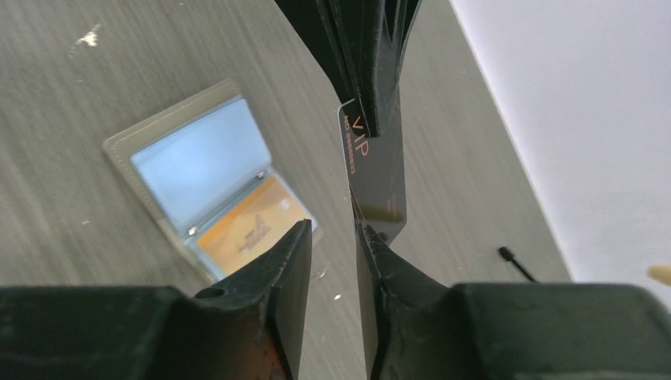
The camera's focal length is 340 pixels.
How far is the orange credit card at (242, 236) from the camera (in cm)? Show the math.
Actual size ≈ 8.5 cm
Opposite edges: (213, 261), (292, 195)
Size in the image = √((292 - 213)² + (261 - 195)²) = 103 px
Depth = focal length · actual size / size in the image = 340 · 8.5 / 103 = 28.1 cm
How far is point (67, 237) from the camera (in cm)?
20.3
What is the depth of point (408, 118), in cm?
45.4
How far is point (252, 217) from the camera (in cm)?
26.9
